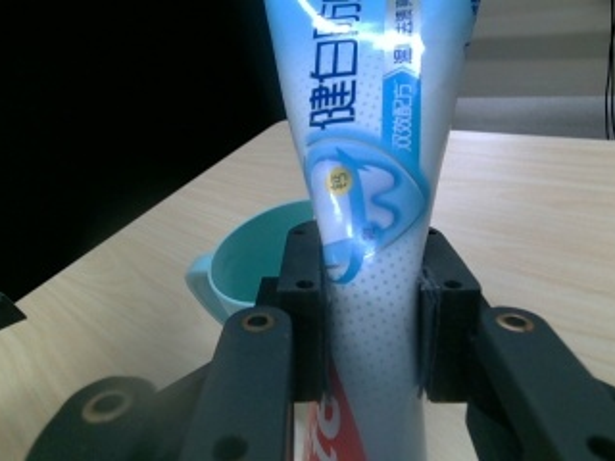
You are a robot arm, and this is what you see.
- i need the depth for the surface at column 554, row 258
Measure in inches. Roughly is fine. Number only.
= 11
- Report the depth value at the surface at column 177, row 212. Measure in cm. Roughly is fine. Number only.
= 52
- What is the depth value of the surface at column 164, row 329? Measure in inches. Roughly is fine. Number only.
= 14
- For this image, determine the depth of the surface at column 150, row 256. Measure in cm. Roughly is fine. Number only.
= 45
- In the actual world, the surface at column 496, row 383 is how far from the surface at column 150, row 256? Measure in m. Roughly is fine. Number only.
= 0.44
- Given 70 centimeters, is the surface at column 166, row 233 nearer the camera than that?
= Yes.
